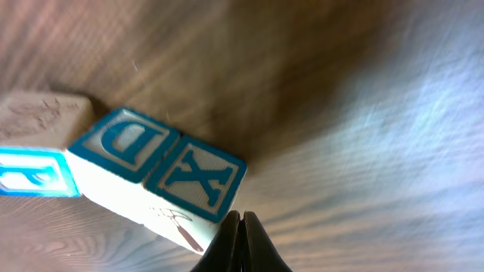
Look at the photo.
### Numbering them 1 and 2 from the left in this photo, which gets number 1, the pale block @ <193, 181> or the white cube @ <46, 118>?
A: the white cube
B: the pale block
A: the white cube

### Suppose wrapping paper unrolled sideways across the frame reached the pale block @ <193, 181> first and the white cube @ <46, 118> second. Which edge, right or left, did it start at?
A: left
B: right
B: right

